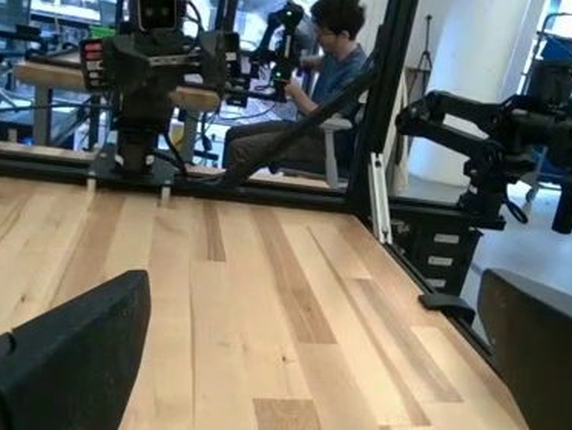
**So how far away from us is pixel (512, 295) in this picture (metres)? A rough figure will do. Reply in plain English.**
0.10 metres or so.

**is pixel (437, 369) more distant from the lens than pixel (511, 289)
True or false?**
true

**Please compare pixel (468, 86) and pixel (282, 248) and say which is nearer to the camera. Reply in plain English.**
It's pixel (282, 248).

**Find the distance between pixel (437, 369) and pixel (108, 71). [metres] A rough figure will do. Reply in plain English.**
About 0.45 metres, straight-line.

